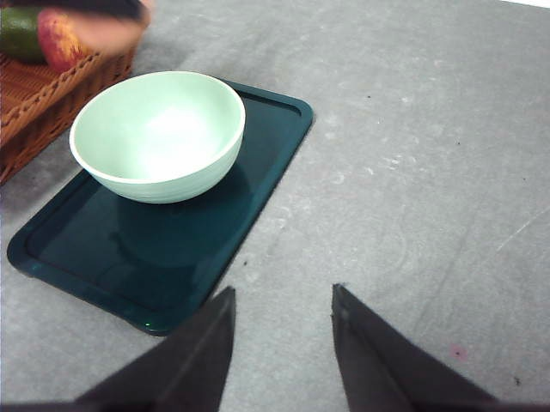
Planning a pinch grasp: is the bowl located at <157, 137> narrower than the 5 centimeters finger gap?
no
